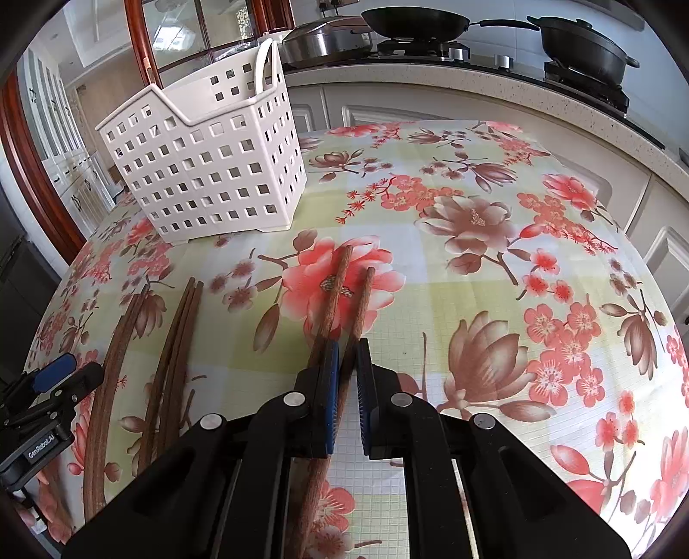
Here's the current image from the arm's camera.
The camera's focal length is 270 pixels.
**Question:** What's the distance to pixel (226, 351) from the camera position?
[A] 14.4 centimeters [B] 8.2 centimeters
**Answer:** [A]

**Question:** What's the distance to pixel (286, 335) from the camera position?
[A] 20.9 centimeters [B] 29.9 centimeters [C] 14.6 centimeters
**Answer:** [C]

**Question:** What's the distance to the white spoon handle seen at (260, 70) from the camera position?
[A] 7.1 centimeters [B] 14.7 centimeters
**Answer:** [B]

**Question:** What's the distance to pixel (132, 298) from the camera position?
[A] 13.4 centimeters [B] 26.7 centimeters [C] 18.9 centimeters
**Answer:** [C]

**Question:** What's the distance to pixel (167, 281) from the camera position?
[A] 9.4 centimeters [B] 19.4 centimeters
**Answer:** [B]

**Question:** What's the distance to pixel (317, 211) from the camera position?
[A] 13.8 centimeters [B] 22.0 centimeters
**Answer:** [B]

